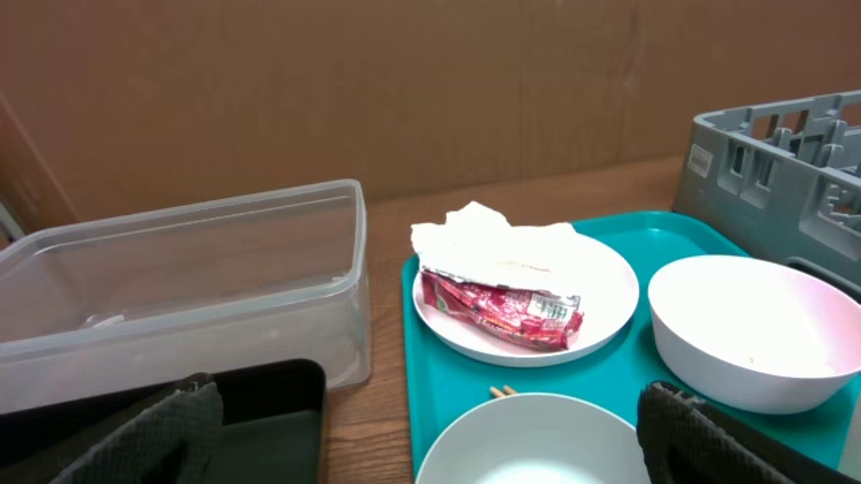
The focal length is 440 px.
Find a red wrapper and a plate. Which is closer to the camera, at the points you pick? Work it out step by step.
Red wrapper: pixel (521, 316), depth: about 33.2 cm
Plate: pixel (608, 277), depth: about 38.0 cm
Comparison: 33.2 < 38.0
Answer: red wrapper
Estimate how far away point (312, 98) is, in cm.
55.3
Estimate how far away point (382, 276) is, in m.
0.452
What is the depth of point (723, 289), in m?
0.327
